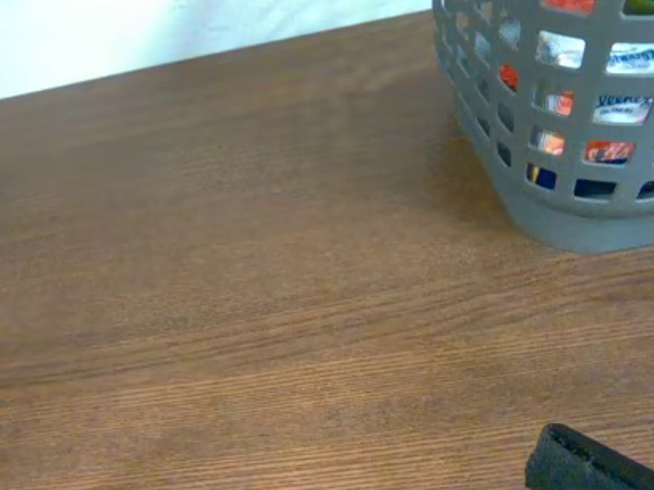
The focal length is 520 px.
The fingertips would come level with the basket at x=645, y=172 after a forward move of 16.0 cm.
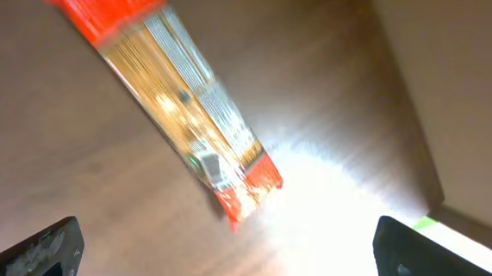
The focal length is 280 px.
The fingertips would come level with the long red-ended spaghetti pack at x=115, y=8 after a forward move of 18.4 cm.
